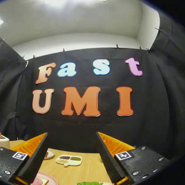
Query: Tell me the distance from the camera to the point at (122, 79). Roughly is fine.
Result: around 91 centimetres
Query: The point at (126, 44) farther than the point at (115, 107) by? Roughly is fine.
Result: around 70 centimetres
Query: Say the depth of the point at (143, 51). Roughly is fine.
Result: around 105 centimetres
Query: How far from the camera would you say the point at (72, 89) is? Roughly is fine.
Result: around 92 centimetres
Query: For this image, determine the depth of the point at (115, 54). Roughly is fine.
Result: around 106 centimetres
